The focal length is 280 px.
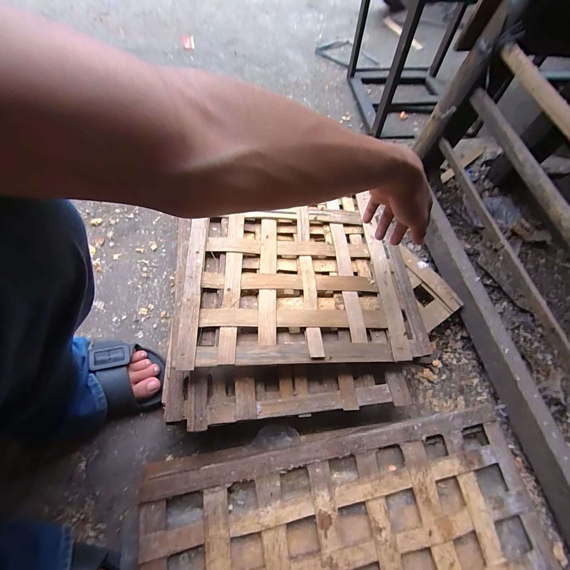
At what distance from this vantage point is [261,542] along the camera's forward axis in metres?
0.374

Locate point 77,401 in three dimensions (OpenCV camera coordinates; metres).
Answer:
(-0.288, 0.162, 0.392)

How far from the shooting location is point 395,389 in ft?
1.467

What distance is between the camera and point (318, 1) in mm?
1219

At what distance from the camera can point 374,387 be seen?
45.3cm

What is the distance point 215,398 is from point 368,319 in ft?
0.890

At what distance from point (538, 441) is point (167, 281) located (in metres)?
0.716

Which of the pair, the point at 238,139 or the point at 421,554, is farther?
the point at 421,554

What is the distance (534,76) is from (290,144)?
1.539 feet

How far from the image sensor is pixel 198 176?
0.479ft

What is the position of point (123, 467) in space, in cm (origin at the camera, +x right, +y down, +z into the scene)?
(-24.5, 27.7, 42.8)

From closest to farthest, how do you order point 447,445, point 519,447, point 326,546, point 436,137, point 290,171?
1. point 290,171
2. point 326,546
3. point 447,445
4. point 519,447
5. point 436,137

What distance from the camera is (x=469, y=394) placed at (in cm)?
53.9

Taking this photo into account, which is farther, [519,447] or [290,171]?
[519,447]

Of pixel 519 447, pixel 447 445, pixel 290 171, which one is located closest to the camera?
pixel 290 171

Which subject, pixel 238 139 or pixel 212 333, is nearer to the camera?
pixel 238 139

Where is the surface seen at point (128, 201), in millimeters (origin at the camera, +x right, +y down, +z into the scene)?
(-90, -48, 162)

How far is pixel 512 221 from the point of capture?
2.319 ft

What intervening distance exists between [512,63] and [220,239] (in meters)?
0.542

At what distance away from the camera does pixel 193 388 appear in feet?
1.368

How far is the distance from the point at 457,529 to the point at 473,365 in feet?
0.930

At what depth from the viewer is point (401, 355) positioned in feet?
1.437

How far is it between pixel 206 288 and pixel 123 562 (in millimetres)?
378
